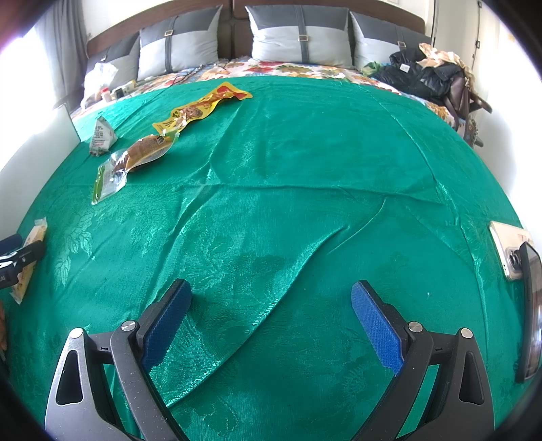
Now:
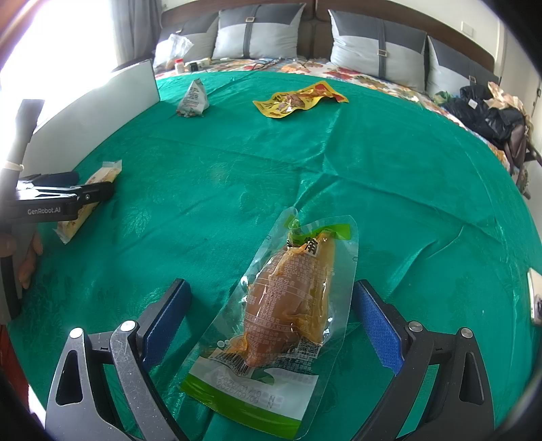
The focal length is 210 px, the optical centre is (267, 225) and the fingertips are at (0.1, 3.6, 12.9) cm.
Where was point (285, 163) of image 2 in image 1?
[170, 184]
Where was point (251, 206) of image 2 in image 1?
[139, 238]
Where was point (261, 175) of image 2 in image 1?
[148, 204]
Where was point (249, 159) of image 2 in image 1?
[140, 189]
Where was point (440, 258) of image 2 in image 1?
[352, 246]
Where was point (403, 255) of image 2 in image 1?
[295, 255]
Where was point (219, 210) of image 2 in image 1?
[114, 249]
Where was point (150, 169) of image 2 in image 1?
[68, 220]
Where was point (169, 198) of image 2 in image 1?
[81, 246]
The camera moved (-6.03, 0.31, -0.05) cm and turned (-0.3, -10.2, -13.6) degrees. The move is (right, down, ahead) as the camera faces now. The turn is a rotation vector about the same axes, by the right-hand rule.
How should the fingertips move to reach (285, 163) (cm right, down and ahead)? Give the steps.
In image 1: (170, 184)
Lens distortion: too large to triangulate
Depth ≈ 18.4 cm
Right of the camera ≈ 1.6 cm
Down from the camera ≈ -5.6 cm
From the fingertips = (right, down, depth) - fingertips = (1.6, -5.6, 18.4) - (0.1, 3.6, 12.9) = (1.5, -9.2, 5.5) cm
Between the fingers? no
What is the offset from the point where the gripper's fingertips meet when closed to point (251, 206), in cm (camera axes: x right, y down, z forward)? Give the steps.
In image 1: (139, 238)
Lens distortion: too large to triangulate
Depth ≈ 15.4 cm
Right of the camera = (x - centre x) * depth / focal length = (251 - 267) * 15.4 / 210 = -1.2 cm
Down from the camera = (y - centre y) * depth / focal length = (206 - 225) * 15.4 / 210 = -1.4 cm
From the fingertips = (right, down, depth) - fingertips = (-1.2, -1.4, 15.4) - (0.1, 3.6, 12.9) = (-1.3, -5.0, 2.5) cm
Between the fingers? no
